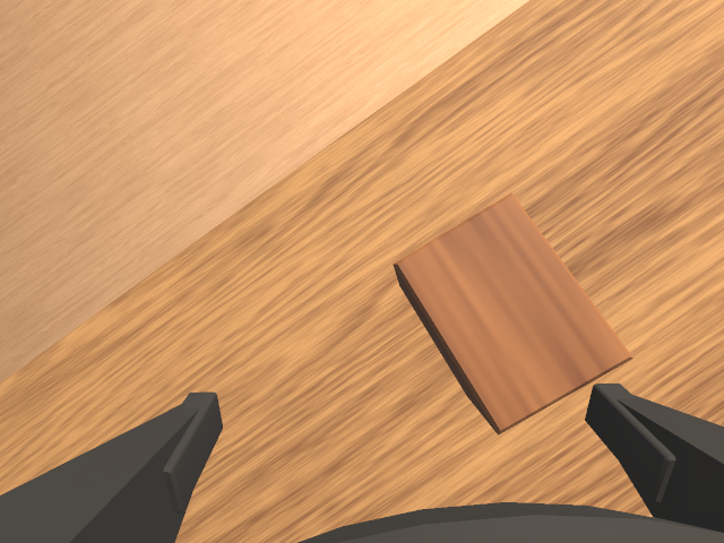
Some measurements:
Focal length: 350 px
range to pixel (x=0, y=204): 0.942 m.
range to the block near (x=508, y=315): 0.092 m.
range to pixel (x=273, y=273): 0.161 m.
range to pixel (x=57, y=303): 0.869 m.
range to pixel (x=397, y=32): 0.856 m.
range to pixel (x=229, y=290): 0.163 m.
